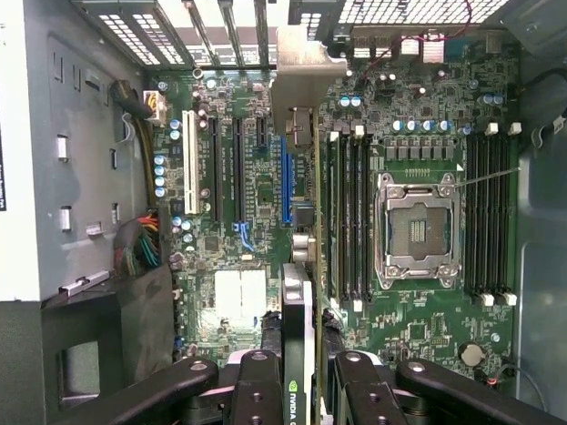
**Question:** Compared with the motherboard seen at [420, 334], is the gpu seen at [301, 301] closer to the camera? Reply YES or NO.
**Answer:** YES

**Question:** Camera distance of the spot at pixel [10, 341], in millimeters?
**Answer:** 169

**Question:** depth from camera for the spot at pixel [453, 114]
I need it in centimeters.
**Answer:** 31.5

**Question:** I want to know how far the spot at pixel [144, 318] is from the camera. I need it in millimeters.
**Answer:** 235

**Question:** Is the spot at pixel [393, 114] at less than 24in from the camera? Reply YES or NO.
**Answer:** YES

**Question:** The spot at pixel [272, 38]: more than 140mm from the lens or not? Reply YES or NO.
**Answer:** YES

